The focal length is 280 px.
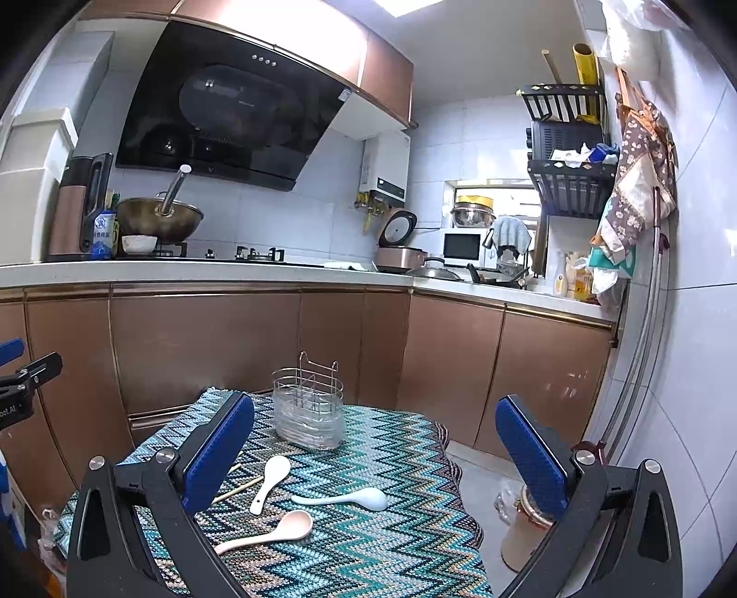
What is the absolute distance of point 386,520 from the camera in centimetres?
33.9

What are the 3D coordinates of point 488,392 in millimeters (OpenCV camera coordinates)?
(475, 329, 1086)

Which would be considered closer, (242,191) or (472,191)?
(242,191)

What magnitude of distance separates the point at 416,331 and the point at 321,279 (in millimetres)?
585

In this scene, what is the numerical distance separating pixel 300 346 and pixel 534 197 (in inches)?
62.29

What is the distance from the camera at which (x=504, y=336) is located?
1.04m

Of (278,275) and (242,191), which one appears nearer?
(278,275)

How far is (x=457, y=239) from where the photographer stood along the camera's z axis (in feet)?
5.56

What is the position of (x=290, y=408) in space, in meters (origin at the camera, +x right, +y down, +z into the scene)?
(-0.158, 0.179, 0.498)

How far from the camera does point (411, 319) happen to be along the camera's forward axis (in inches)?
52.17

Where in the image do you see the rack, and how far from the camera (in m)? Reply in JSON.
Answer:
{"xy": [309, 410], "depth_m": 0.489}

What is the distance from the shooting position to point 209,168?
3.093 feet

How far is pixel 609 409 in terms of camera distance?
23.27 inches

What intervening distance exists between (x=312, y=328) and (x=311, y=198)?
881 mm

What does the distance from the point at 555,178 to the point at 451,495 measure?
1141 millimetres

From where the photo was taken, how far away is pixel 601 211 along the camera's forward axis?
1.02m

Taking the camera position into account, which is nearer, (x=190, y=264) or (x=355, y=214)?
(x=190, y=264)

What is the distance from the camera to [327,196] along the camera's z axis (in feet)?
5.04
